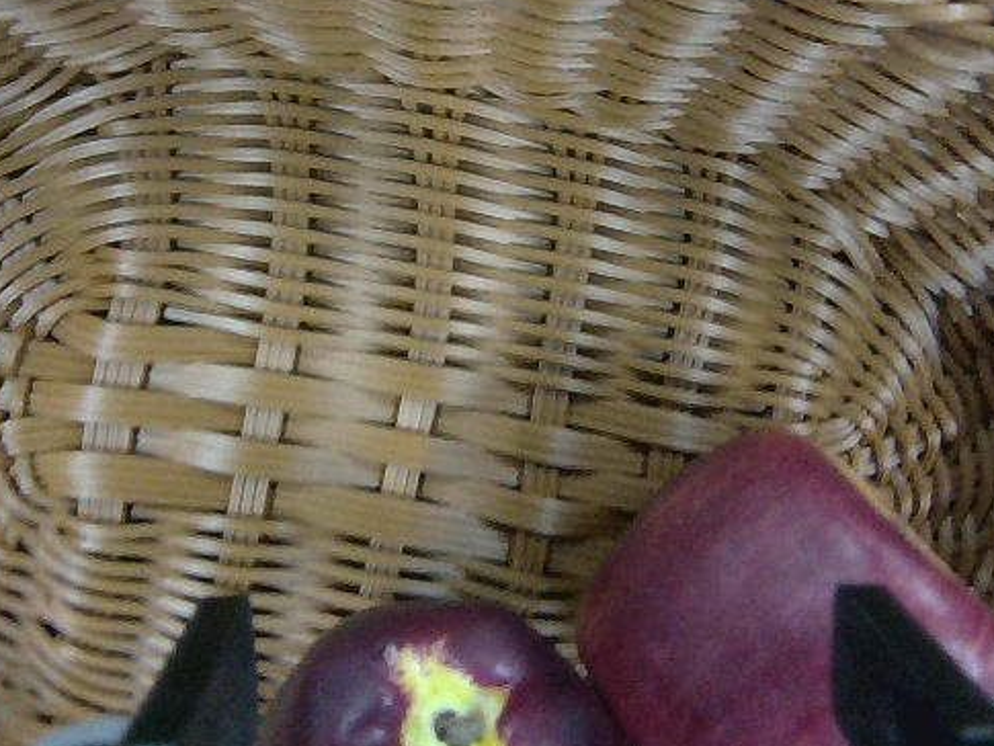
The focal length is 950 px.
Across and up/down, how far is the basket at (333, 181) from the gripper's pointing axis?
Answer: 4.3 centimetres to the left; 7.3 centimetres up.
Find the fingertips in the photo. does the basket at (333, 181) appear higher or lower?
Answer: Higher.
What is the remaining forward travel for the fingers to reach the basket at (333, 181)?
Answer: 6.4 centimetres.
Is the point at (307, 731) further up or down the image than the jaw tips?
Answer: Down.
